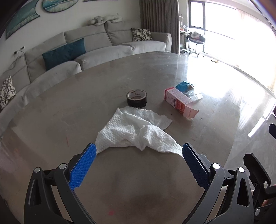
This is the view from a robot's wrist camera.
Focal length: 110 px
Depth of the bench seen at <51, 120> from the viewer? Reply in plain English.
Approximately 23.0 cm.

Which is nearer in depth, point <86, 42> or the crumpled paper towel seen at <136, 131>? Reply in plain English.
Going with the crumpled paper towel seen at <136, 131>.

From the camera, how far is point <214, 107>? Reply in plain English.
Its depth is about 22.6 cm.

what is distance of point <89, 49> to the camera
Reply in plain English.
Estimated at 130.0 cm.

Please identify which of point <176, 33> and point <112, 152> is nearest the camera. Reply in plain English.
The nearer one is point <112, 152>.

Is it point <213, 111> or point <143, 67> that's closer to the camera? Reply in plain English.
Point <213, 111>, I think.

